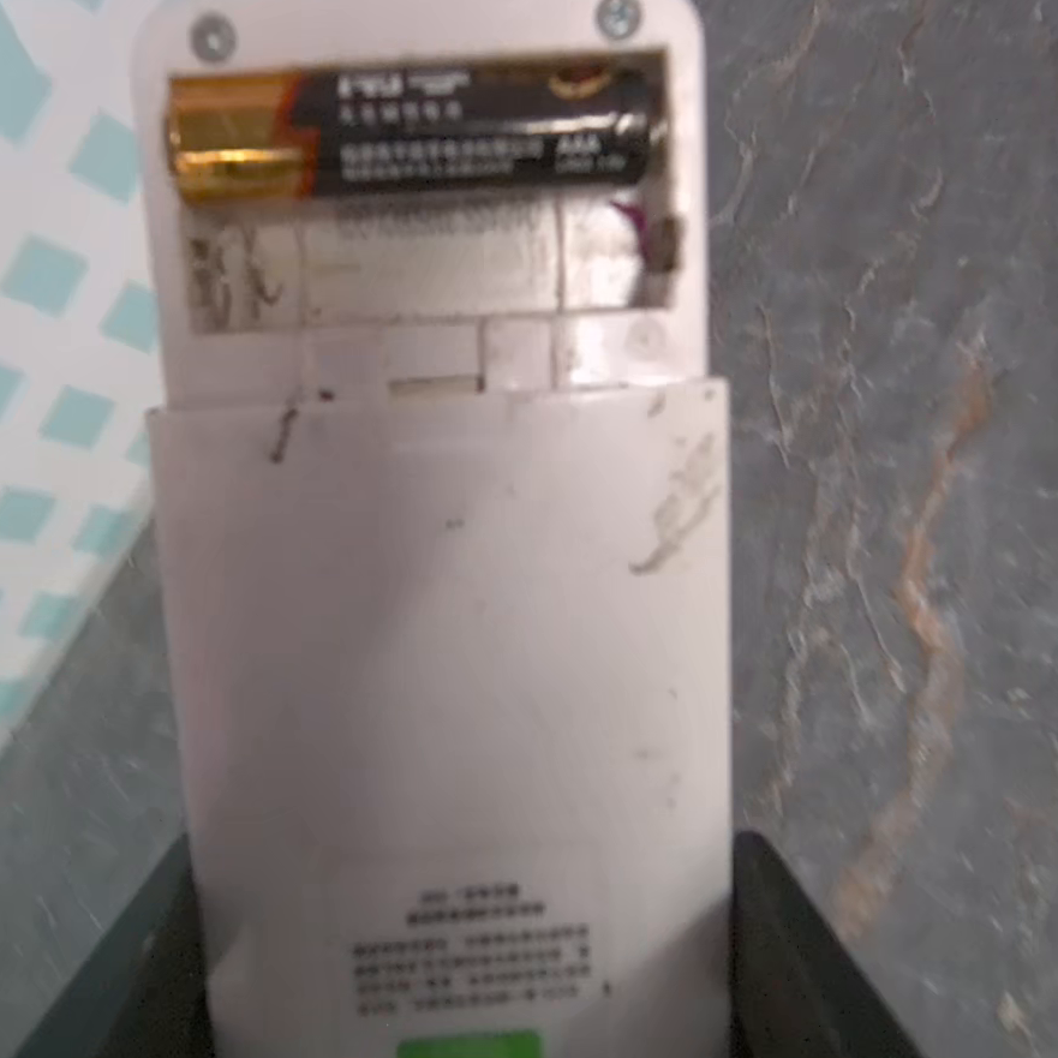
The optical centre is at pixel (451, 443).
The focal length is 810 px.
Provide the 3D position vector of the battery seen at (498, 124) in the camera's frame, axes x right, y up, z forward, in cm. (0.3, 2.6, 7.3)
